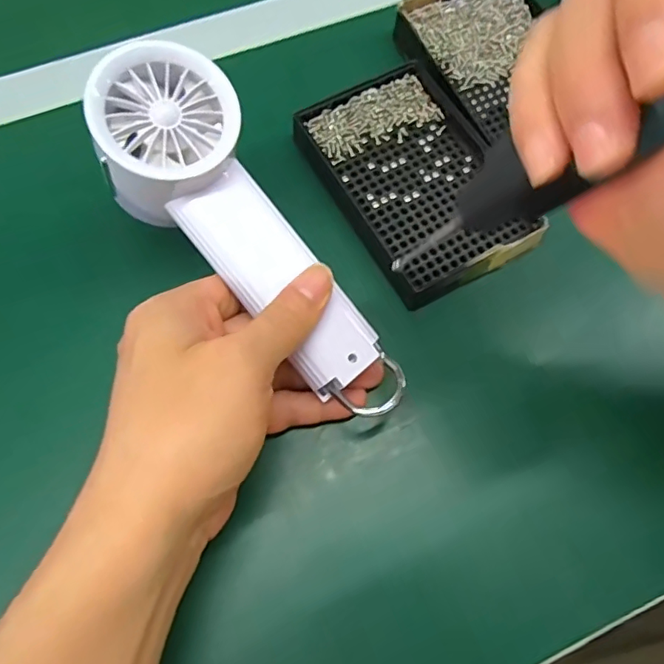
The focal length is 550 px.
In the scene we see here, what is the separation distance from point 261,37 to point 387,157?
134 millimetres

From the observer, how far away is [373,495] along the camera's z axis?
0.275 meters

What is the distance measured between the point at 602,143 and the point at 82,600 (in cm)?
21.1

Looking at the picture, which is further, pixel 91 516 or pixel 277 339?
pixel 277 339

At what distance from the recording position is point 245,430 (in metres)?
0.203

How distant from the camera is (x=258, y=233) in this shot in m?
0.252

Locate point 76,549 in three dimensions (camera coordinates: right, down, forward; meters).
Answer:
(-0.089, 0.075, 0.189)

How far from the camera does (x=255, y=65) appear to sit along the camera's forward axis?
1.229 ft

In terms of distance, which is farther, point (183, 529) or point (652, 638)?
point (652, 638)

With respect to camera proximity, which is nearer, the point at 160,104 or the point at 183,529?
the point at 183,529

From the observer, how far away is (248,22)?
36.9 cm

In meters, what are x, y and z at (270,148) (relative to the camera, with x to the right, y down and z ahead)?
(-0.044, -0.133, 0.396)

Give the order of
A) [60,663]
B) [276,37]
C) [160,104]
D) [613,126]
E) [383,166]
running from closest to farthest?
1. [613,126]
2. [60,663]
3. [160,104]
4. [383,166]
5. [276,37]

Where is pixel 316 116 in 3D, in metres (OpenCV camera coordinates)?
(-0.010, -0.130, 0.329)

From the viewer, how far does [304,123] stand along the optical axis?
12.81 inches

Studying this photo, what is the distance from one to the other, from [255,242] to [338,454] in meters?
0.112

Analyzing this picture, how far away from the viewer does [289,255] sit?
25.3 centimetres

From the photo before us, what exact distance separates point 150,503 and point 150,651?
62mm

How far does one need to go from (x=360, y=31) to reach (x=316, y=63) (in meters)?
0.037

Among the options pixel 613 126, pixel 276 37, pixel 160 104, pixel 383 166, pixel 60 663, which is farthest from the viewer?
pixel 276 37

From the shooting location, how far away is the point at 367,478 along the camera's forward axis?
275 mm

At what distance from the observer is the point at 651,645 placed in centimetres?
38.5

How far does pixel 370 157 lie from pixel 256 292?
129 millimetres
